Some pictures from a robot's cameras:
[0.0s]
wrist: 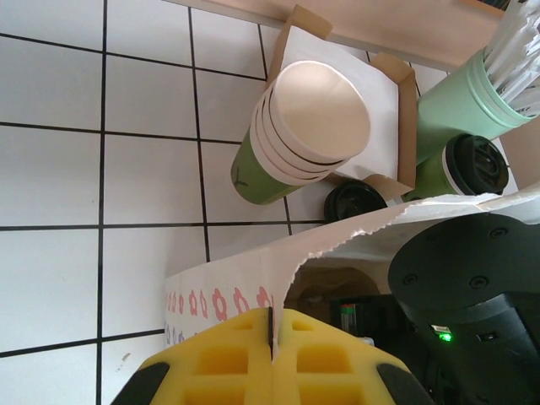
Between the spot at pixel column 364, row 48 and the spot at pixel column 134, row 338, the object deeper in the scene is the spot at pixel column 364, row 48.
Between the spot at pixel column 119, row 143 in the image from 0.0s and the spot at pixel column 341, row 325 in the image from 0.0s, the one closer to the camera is the spot at pixel column 341, row 325 in the image from 0.0s.
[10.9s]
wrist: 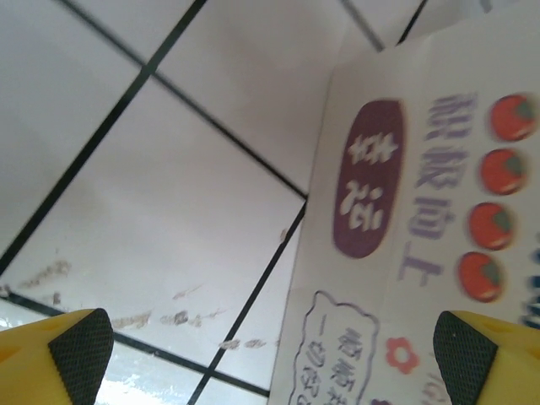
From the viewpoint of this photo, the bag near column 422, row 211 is 0.124 m away.
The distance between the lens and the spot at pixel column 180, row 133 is 0.143 m.
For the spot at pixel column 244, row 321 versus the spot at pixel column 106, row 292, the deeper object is the spot at pixel column 244, row 321.
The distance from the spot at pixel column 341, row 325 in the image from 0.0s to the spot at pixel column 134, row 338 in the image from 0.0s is 0.185 m.
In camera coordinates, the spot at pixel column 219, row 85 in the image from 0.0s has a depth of 0.418 m.
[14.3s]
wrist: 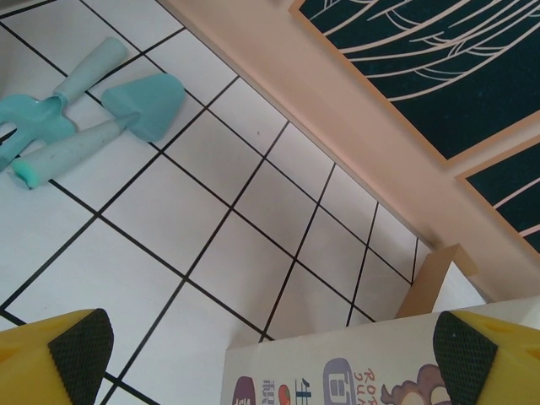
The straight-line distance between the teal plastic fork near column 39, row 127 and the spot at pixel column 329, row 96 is 0.376 m.
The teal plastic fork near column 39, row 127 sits 0.297 m from the camera.
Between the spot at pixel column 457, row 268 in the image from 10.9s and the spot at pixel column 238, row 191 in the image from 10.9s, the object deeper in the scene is the spot at pixel column 238, row 191 in the image from 10.9s.
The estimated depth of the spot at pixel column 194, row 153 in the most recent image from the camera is 0.390 m.
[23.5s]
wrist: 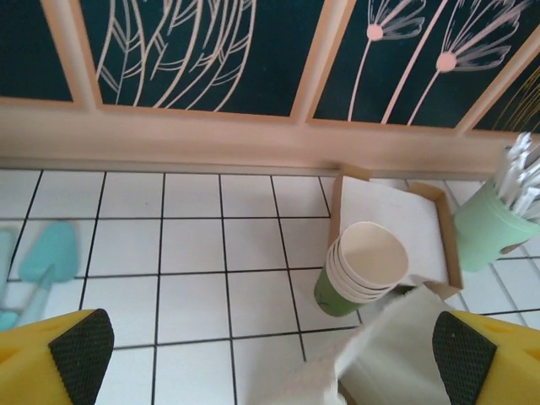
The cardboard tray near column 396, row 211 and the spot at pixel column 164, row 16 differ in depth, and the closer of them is the spot at pixel column 164, row 16.
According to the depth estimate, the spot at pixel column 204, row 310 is 0.475 m from the camera.
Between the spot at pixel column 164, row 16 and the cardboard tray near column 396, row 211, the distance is 0.491 m.
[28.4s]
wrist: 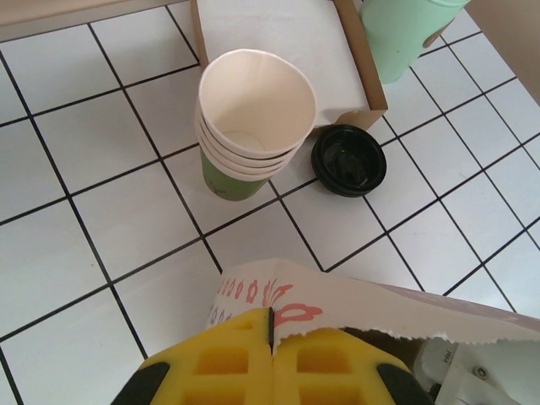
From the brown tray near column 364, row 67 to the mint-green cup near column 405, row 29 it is 0.061 m.
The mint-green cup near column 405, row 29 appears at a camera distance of 0.398 m.
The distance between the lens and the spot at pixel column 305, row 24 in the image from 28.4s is 0.442 m.
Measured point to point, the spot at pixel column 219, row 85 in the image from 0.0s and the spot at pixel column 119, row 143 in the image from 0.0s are 0.147 m apart.
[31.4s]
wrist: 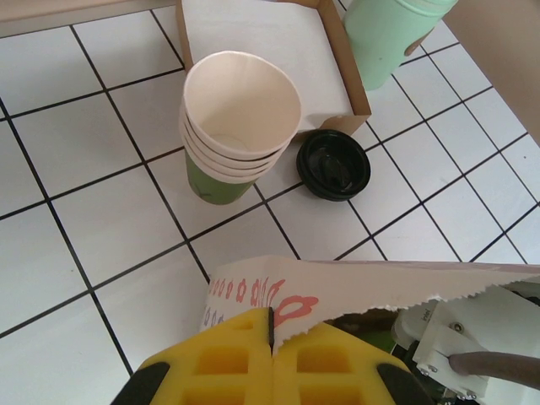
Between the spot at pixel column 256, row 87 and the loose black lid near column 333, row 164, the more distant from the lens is the loose black lid near column 333, row 164.
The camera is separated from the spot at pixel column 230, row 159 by 0.243 m.
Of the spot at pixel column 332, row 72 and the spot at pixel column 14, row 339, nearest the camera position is the spot at pixel column 14, row 339.
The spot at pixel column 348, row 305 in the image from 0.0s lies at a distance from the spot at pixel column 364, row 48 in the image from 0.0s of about 0.500 m.
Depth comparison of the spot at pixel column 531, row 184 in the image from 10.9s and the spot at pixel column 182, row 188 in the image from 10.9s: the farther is the spot at pixel column 182, row 188 in the image from 10.9s.
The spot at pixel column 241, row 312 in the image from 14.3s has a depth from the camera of 0.339 m.
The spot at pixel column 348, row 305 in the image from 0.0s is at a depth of 0.223 m.
